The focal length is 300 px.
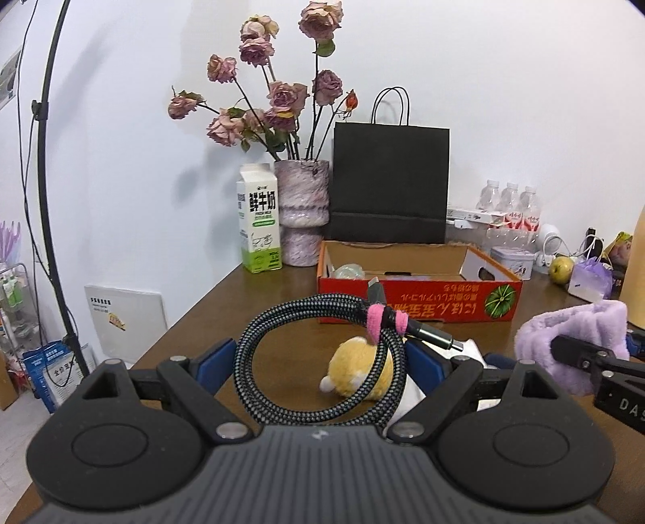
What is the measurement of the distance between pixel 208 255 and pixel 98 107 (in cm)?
70.6

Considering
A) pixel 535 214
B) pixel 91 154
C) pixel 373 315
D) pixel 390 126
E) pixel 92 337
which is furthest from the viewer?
pixel 92 337

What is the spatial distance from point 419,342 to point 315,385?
0.650 feet

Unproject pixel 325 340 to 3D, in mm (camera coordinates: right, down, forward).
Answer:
(7, 96, 396)

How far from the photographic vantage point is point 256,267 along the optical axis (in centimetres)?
64.8

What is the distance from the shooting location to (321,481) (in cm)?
4.4

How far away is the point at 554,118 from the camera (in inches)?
22.92

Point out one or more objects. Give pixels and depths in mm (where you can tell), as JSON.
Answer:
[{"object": "table", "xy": [213, 310], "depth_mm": 472}, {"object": "coiled braided cable", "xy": [319, 359]}]

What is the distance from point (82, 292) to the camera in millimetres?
963

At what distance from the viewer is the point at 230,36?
2.063 feet

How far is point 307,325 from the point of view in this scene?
43.4cm

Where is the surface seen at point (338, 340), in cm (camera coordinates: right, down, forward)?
(2.4, 9.6, 39.6)

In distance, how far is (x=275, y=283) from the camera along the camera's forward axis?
23.37 inches

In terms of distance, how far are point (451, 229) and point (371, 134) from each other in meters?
0.276

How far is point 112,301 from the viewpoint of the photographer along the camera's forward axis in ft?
3.076

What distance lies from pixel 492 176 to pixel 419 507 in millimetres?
824

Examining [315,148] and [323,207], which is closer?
[323,207]

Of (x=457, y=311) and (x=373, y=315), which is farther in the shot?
(x=457, y=311)
